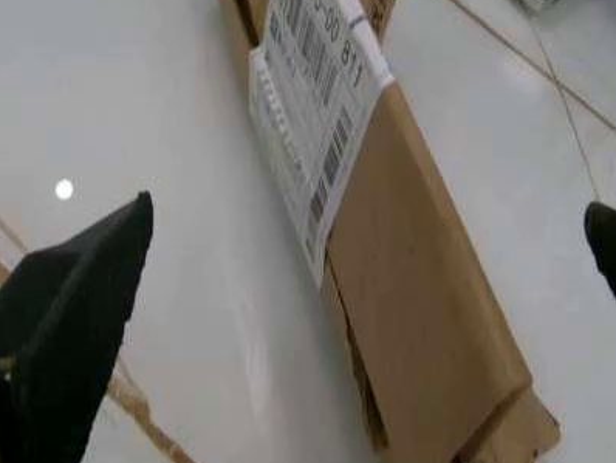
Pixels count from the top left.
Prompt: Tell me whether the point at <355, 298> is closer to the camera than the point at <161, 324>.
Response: Yes

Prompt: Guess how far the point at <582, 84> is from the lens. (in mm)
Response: 329

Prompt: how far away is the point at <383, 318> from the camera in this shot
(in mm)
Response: 133

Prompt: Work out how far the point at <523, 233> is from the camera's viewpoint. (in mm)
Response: 244

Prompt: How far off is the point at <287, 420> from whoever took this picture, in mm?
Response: 168

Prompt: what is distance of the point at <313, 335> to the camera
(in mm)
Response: 185

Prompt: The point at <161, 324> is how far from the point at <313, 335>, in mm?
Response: 54

